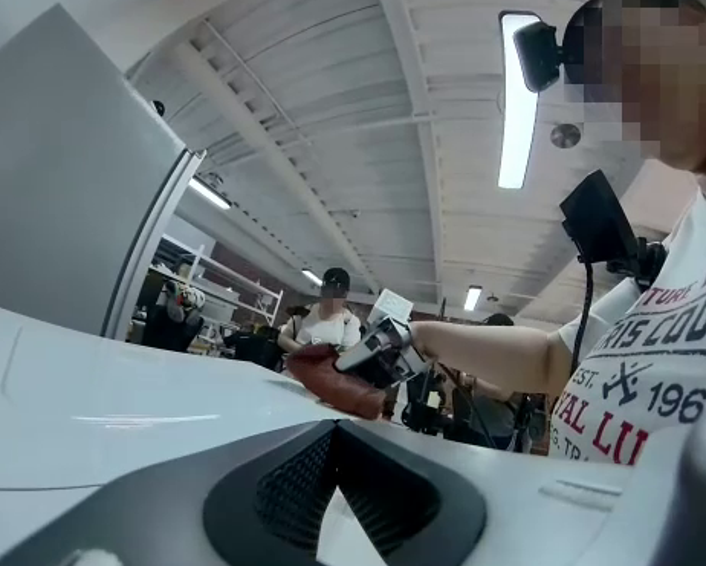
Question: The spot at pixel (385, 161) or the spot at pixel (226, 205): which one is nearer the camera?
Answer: the spot at pixel (385, 161)

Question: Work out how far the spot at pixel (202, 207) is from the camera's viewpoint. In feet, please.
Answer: about 11.2 feet

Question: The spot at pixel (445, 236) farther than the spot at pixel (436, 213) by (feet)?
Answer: about 2.2 feet

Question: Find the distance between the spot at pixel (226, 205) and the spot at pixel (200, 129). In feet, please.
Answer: about 3.2 feet

